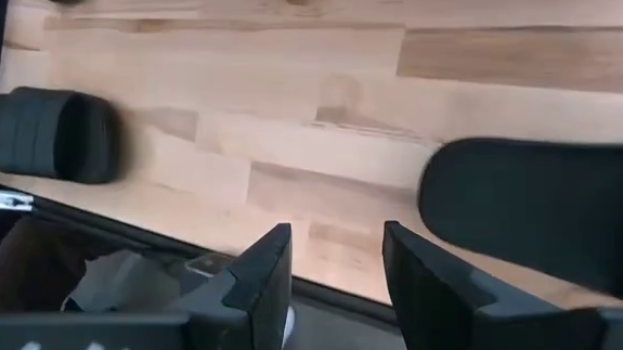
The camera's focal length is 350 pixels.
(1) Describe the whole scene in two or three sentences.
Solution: A light wooden surface with a patchwork of pale and darker strips fills most of the view, with a dark, rounded flat item on the right and a black item with a wide band on the left. Two black gripper fingers reach in from the bottom. Beyond the surface's dark edge, the lower part of the picture shows a grey area and some dim, unclear things.
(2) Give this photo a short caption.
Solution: Gripper over a wooden surface with black items
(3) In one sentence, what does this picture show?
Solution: It shows a black two-fingered gripper over the edge of a pale wooden surface that has dark items lying on its left and right sides.
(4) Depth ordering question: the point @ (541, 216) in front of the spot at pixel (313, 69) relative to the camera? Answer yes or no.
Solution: Yes.
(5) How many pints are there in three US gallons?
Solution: There are 24 pints in three US gallons.
